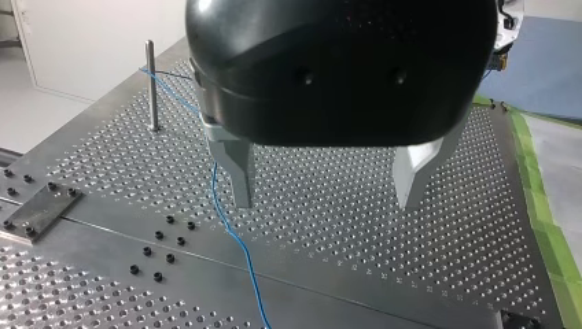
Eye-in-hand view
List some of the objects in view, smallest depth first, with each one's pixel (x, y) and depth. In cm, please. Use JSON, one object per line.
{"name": "metal plate", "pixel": [80, 276], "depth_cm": 48.0}
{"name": "metal plate", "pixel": [33, 218], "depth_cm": 52.8}
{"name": "green tape", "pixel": [566, 280], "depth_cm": 59.8}
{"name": "metal plate", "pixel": [327, 221], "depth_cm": 61.7}
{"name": "metal post", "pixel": [154, 126], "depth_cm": 72.3}

